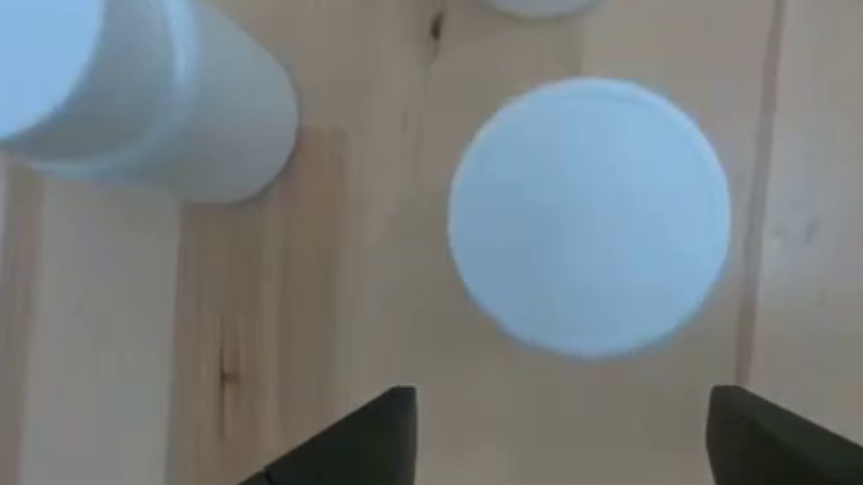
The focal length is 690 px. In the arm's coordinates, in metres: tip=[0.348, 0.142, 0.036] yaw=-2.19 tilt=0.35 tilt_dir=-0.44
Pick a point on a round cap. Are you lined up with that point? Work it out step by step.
Round cap: pixel (589, 191)
Going straight down, the gripper lands at: (558, 371)
Error right in the image ≈ 0.002 m
Error up in the image ≈ 0.031 m
Image right, in the arm's axes = (cos(yaw), sin(yaw)) = (cos(-2.19), sin(-2.19)) = (-0.580, -0.814)
Image up, in the arm's axes = (-sin(yaw), cos(yaw)) = (0.814, -0.580)
Move = error right × image right + error up × image up = 0.002 × (-0.580, -0.814) + 0.031 × (0.814, -0.580) = (0.024, -0.020) m
Target = tip + move = (0.348, 0.142) + (0.024, -0.020) = (0.372, 0.122) m
Length of the move = √(0.024² + (-0.020)²) = 0.031 m
Lined up (within 0.02 m)? 0.031 ≥ 0.02, so no
